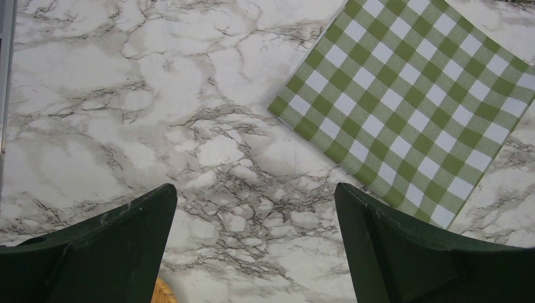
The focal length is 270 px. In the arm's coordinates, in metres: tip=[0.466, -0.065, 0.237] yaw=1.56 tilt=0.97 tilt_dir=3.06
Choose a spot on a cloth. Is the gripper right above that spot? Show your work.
Cloth: at (407, 94)
Spot straight below the gripper: (247, 185)
Gap right in the picture: about 0.230 m
Gap up in the picture: about 0.127 m
Picture right, in the arm's axes = (cos(yaw), sin(yaw)) = (cos(1.56), sin(1.56)) = (0.011, 1.000)
Picture up, in the arm's axes = (-sin(yaw), cos(yaw)) = (-1.000, 0.011)
Move = gap right * picture right + gap up * picture up = 0.230 * (0.011, 1.000) + 0.127 * (-1.000, 0.011) = (-0.124, 0.231) m
Target = tip + move = (0.466, -0.065) + (-0.124, 0.231) = (0.342, 0.166) m
Distance to move = sqrt((-0.124)^2 + 0.231^2) = 0.262 m
Lined up (within 0.02 m)? 0.262 >= 0.02, so no
